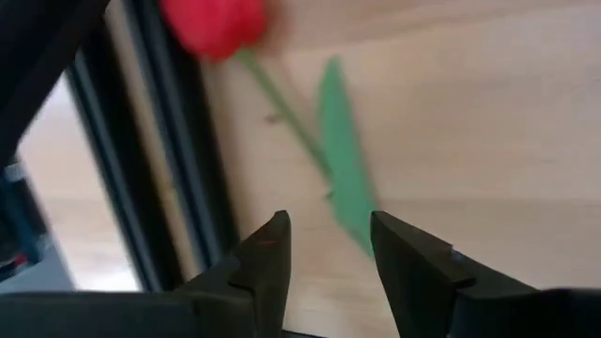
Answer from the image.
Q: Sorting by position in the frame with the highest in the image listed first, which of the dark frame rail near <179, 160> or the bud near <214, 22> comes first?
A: The bud.
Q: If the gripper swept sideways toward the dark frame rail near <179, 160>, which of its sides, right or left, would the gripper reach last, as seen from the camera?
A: Left.
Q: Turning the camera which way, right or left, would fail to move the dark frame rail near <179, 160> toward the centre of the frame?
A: Right.
